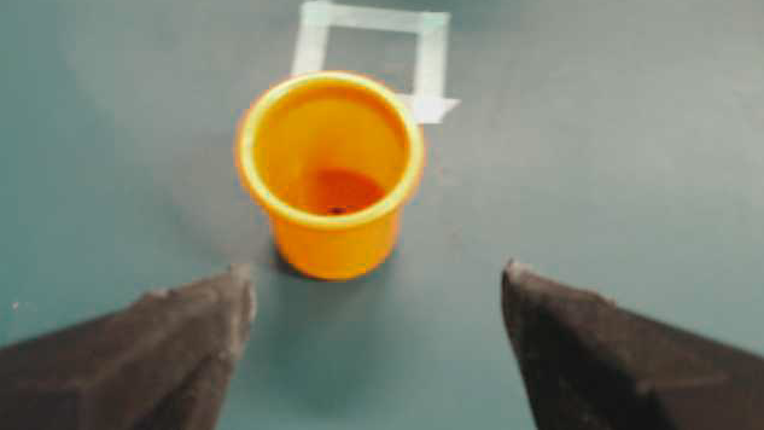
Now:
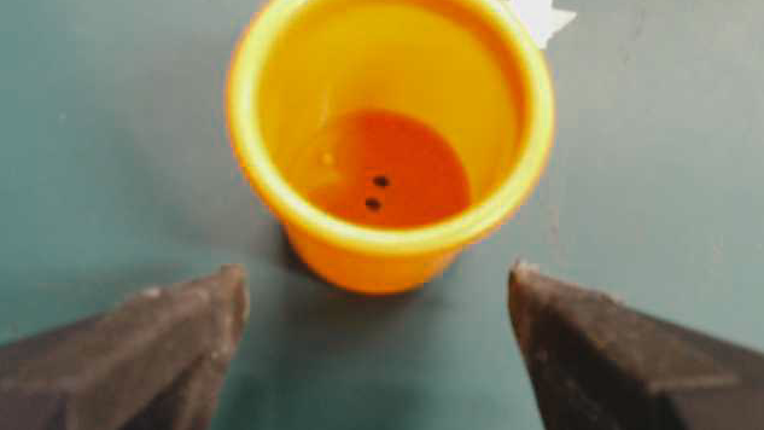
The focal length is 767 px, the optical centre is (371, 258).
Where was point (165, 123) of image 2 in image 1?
[194, 188]
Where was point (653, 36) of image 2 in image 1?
[510, 110]
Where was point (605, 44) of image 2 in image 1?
[478, 117]
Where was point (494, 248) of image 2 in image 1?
[413, 250]
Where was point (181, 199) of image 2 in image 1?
[207, 234]
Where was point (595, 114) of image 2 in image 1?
[474, 161]
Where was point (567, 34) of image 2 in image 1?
[453, 113]
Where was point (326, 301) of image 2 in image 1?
[305, 290]
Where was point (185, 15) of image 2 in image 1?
[202, 119]
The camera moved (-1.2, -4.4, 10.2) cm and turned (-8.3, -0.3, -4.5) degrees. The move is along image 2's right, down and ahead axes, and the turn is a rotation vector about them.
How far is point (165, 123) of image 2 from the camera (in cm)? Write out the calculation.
In image 1: (194, 188)
Lens distortion: small
Without the rotation = (194, 188) rotated by (8.3, 0.3, 4.5) degrees = (204, 60)
Parallax in y = 60 - 123 = -63 px
Pixels from centre = 60 - 258 = -198 px
Depth = (focal length * move down - pixels from centre * move ahead) / parallax = (767 * (-4.4) - (-198) * 10.2) / (-63) = (-3374.8 - (-2019.6)) / (-63) = -1355.2 / (-63) = 21.5 cm
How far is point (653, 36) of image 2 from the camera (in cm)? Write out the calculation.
In image 1: (510, 110)
Lens distortion: small
Without the rotation = (510, 110) rotated by (8.3, 0.3, 4.5) degrees = (536, 3)
Parallax in x = 536 - 653 = -117 px
Pixels from centre = 536 - 371 = 165 px
Depth = (focal length * move right - pixels from centre * move ahead) / parallax = (767 * (-1.2) - 165 * 10.2) / (-117) = (-920.4 - 1683) / (-117) = -2603.4 / (-117) = 22.3 cm
